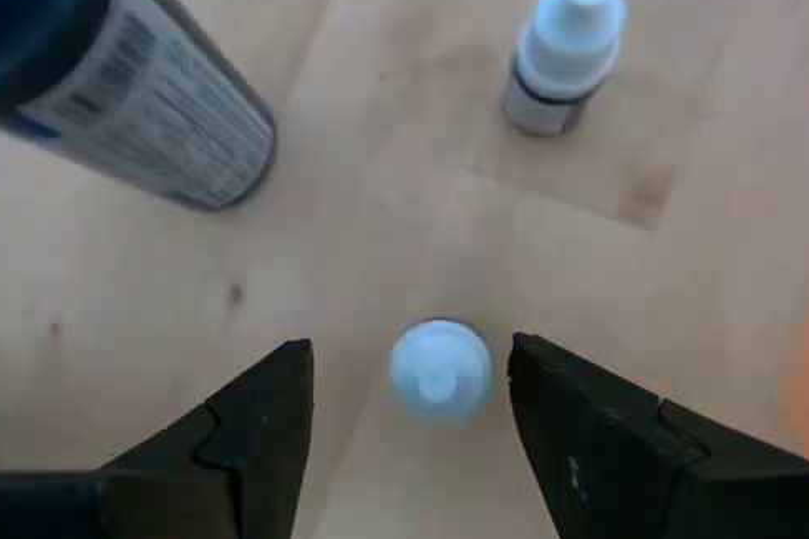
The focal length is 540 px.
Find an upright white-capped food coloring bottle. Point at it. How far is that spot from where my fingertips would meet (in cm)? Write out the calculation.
Where the fingertips would meet: pixel (407, 350), depth ≈ 11.0 cm
Upright white-capped food coloring bottle: pixel (441, 369), depth ≈ 8.7 cm
Forward = object depth - fingertip depth = 8.7 - 11.0 = -2.3 cm
Right of the fingertips ≈ 0.4 cm
Down from the fingertips ≈ -0.1 cm
Distance = √(forward² + right² + down²) = √((-2.3)² + 0.4² + (-0.1)²) = 2.3 cm
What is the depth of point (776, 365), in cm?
11.3
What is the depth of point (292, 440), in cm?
8.6
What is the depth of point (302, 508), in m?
0.125
